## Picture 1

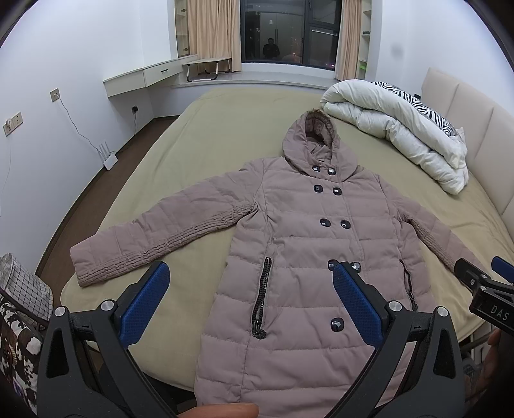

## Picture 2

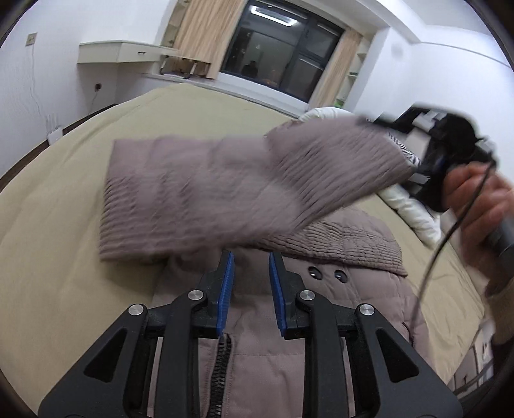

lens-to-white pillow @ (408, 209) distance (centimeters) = 72.9
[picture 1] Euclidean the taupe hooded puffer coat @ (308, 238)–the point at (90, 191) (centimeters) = 198.0
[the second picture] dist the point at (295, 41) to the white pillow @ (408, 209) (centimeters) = 329.9
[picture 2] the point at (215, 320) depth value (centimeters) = 6.6
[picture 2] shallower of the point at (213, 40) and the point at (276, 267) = point at (276, 267)
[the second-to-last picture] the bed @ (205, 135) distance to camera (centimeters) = 87.3
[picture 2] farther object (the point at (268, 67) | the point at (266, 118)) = point at (268, 67)
